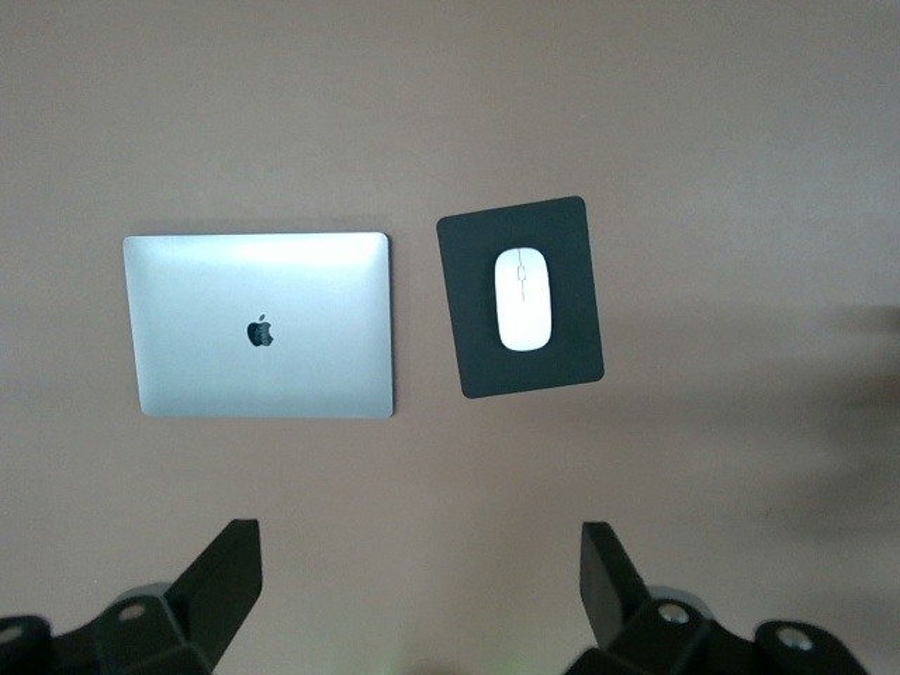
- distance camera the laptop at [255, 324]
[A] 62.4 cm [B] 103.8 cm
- A
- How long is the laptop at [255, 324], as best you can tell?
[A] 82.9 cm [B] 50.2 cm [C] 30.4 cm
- C
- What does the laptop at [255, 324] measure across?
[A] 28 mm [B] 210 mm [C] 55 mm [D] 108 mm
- B
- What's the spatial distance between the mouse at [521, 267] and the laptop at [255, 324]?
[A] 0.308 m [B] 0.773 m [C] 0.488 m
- A
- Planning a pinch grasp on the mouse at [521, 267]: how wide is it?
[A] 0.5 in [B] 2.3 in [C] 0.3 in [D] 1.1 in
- B
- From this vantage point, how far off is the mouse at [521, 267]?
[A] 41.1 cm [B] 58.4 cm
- B
